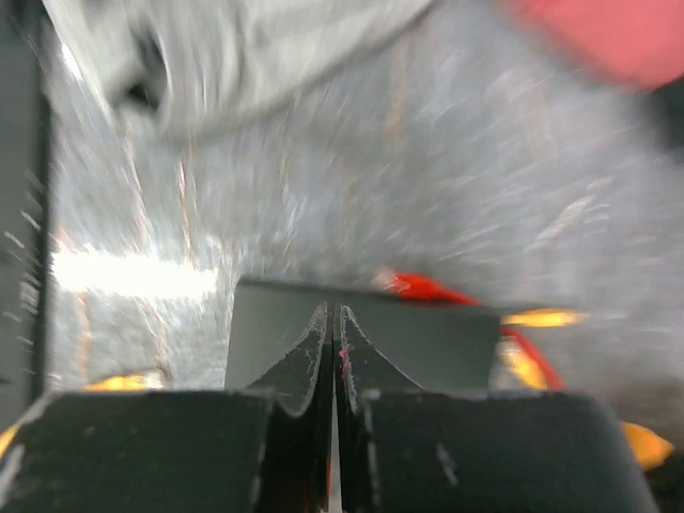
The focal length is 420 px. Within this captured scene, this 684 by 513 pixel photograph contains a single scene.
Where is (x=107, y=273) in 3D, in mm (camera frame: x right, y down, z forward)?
(-131, 9, 234)

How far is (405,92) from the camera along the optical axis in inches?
9.61

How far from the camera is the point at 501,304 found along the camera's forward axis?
0.282 metres

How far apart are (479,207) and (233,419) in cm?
25.6

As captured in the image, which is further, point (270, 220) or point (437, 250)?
point (437, 250)

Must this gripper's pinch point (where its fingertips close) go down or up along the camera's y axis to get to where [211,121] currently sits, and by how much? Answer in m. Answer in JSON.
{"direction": "up", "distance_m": 0.091}

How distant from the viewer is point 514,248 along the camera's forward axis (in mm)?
276

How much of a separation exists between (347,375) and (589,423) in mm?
56

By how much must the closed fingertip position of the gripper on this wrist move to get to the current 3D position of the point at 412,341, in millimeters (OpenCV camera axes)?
(43, 27, 90)

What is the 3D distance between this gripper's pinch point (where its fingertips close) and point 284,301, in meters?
0.082

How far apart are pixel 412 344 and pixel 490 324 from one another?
4.8 centimetres

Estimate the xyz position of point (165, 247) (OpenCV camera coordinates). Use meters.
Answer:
(-0.099, -0.006, 0.237)

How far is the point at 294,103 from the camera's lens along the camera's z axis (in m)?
0.234

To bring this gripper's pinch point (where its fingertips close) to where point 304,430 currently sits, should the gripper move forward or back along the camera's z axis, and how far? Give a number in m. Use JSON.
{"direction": "back", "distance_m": 0.103}

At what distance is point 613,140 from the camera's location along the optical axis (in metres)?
0.274

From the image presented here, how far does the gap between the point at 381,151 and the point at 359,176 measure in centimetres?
2.0

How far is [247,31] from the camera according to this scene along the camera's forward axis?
20.0 cm

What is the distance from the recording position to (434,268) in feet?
0.880

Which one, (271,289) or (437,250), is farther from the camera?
(437,250)

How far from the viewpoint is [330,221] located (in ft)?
0.822

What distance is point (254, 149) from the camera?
235 millimetres

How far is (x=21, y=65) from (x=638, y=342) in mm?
427

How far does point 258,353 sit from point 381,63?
0.178m

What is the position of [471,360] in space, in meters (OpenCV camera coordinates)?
(0.078, 0.061, 0.246)

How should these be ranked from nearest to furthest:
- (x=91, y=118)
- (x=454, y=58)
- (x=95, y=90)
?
(x=95, y=90) < (x=91, y=118) < (x=454, y=58)

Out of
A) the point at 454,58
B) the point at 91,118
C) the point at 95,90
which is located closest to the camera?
the point at 95,90

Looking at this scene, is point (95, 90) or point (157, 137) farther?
point (157, 137)
